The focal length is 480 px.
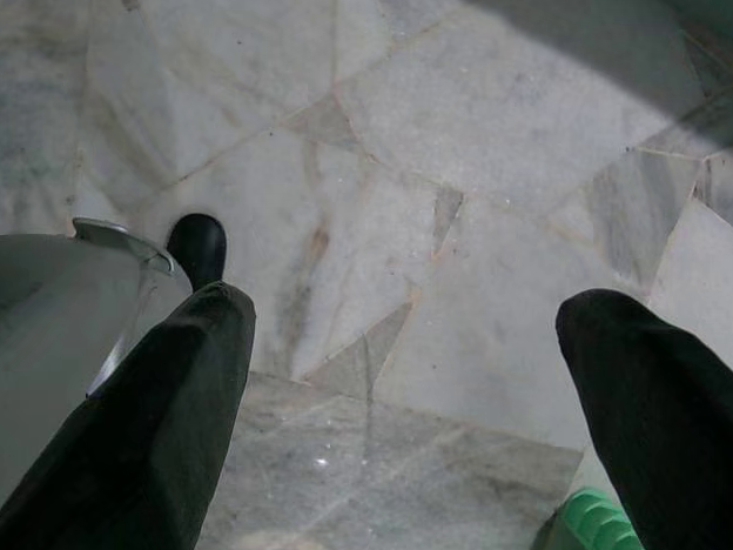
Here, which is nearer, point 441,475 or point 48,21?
point 48,21

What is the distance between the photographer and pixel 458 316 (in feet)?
2.20

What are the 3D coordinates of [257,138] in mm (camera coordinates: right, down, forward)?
(-138, -174, 600)

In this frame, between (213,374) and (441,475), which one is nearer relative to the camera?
(213,374)

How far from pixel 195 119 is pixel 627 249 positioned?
2.083 feet

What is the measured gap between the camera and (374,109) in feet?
2.01

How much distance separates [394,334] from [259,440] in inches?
9.14

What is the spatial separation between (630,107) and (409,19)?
1.120 feet

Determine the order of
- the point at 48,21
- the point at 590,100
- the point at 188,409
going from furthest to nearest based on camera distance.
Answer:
the point at 590,100, the point at 48,21, the point at 188,409

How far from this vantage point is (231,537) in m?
0.65

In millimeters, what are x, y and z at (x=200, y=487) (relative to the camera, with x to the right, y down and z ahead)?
(-26, 33, 74)

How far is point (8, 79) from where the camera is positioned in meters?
0.55

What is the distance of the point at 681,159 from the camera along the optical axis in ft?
2.29

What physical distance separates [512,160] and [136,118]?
490mm

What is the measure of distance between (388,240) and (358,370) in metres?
0.18

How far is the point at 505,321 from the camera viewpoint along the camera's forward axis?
0.68 metres

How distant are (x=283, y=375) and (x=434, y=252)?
0.26m

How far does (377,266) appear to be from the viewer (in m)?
0.64

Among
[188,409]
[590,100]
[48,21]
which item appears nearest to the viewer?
[188,409]

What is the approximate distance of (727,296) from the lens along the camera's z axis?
0.75 meters

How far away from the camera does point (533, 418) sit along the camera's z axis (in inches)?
28.08

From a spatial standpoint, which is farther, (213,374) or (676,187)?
(676,187)

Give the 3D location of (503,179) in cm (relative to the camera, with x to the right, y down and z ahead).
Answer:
(18.9, -13.2, 65.2)
